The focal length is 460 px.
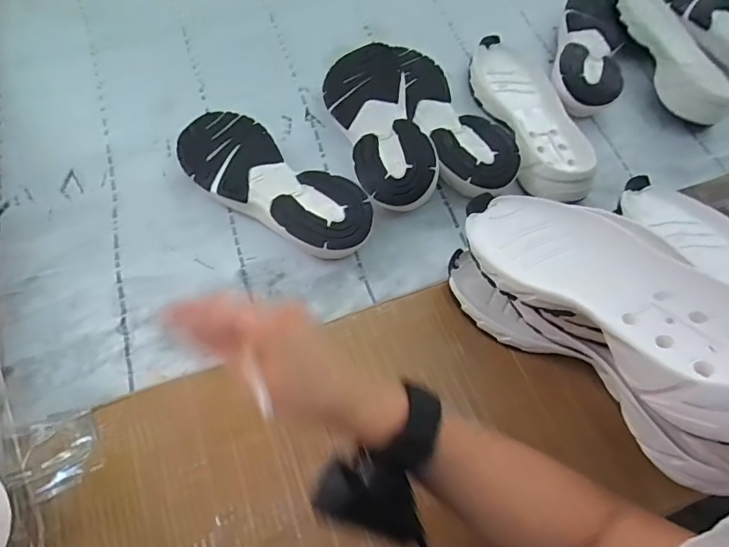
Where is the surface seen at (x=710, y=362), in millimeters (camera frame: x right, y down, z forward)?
(206, 53, 282)

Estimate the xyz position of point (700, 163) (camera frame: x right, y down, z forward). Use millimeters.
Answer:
(448, -147, 632)

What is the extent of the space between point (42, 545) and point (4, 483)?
57mm

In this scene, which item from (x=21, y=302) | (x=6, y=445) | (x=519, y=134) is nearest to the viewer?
(x=6, y=445)

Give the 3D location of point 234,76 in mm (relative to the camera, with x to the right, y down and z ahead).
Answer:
(-176, -267, 626)

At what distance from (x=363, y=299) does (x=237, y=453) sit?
194mm

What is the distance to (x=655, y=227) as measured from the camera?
45.5 cm

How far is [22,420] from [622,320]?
506 millimetres

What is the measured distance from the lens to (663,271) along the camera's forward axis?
331mm

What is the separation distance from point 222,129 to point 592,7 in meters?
0.58

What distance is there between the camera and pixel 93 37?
63.6 centimetres

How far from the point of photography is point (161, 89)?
0.61 meters

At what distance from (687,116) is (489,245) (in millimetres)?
477

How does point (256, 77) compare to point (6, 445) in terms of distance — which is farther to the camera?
point (256, 77)

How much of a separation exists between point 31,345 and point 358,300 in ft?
1.08

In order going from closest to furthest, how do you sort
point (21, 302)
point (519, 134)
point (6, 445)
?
point (6, 445), point (21, 302), point (519, 134)

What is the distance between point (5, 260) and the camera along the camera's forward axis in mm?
493

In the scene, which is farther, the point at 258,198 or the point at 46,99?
the point at 46,99

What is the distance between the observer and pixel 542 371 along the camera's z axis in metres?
0.44

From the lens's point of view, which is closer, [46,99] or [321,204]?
[321,204]

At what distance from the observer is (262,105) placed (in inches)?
23.96

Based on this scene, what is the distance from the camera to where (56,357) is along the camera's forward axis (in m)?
0.45

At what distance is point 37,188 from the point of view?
536mm
